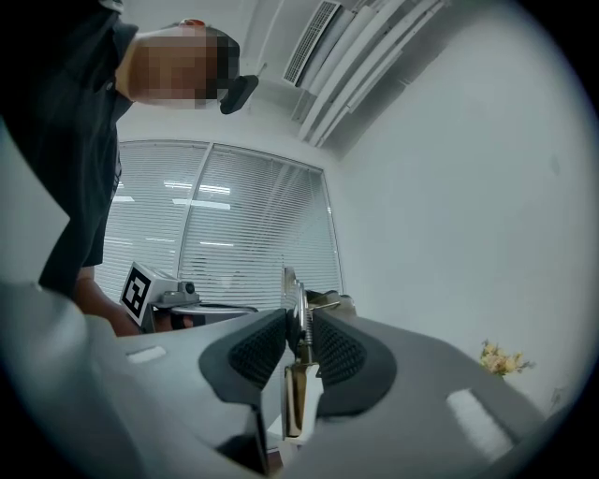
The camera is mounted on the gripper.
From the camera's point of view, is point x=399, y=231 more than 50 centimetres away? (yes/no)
yes

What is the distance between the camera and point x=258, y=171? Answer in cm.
104.0

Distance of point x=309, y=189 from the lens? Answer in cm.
119.7

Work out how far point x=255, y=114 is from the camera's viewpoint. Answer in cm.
124.3

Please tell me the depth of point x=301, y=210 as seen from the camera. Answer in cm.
108.6

